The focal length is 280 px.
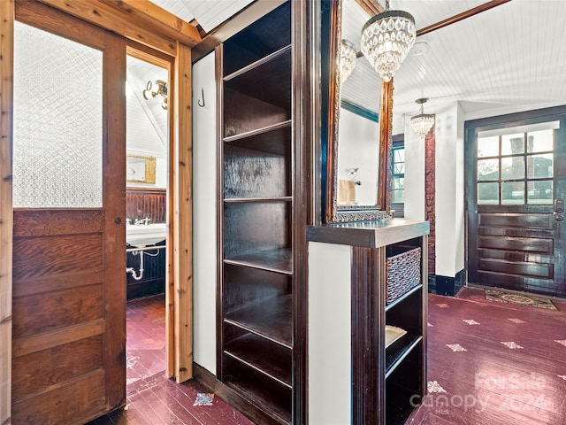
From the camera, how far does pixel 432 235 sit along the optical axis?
13.0 feet

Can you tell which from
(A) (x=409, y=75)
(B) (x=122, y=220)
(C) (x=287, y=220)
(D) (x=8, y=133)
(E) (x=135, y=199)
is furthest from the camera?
(E) (x=135, y=199)

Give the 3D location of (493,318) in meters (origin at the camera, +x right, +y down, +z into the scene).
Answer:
(2.22, 1.12, 3.01)

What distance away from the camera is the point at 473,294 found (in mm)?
3836

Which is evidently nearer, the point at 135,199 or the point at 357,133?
the point at 357,133

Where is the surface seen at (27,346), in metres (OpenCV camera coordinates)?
(-1.23, 0.64, 1.37)

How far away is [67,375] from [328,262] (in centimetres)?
149

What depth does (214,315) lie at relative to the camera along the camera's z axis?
5.94ft

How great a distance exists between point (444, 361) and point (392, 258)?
1455 mm

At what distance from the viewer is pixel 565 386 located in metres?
1.85

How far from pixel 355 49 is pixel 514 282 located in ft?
13.5

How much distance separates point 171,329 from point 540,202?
4682mm

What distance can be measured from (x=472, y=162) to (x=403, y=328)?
3.54 metres

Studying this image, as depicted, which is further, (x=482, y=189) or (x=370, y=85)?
(x=482, y=189)

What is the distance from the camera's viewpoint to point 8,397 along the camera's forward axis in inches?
50.1

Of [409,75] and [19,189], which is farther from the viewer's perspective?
[409,75]

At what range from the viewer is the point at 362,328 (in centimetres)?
116

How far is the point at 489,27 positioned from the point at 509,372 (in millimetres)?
2552

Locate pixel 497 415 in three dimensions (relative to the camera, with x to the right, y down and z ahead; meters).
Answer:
(1.20, 1.14, 1.60)

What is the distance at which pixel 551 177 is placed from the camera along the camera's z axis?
371cm

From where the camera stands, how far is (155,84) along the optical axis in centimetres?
271

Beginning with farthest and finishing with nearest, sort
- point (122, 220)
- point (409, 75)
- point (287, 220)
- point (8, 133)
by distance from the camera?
point (409, 75) → point (287, 220) → point (122, 220) → point (8, 133)

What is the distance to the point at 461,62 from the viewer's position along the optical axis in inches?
107
